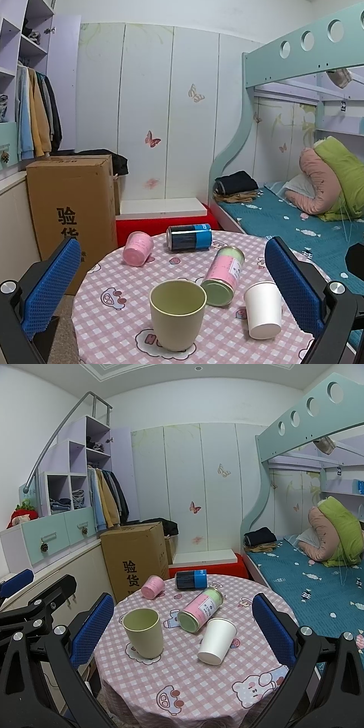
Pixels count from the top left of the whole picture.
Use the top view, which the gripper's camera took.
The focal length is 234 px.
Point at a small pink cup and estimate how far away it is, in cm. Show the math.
Location: (137, 249)
Edge pixels: (125, 244), (150, 255)
Size in the image = √((150 − 125)² + (255 − 244)²) = 27 px
True size ≈ 6.3 cm
Distance = focal length × true size / size in the image = 234 × 6.3 / 27 = 54.6 cm
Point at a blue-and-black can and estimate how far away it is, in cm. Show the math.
Location: (189, 238)
Edge pixels: (166, 240), (212, 236)
Size in the image = √((212 − 166)² + (240 − 236)²) = 46 px
True size ≈ 11.8 cm
Distance = focal length × true size / size in the image = 234 × 11.8 / 46 = 60.0 cm
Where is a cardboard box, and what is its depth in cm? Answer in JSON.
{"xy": [72, 209], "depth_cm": 110.8}
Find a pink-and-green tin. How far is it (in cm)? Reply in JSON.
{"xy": [223, 275], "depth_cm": 38.7}
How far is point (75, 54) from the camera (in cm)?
150.3
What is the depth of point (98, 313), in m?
0.35
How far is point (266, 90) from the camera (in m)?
1.85
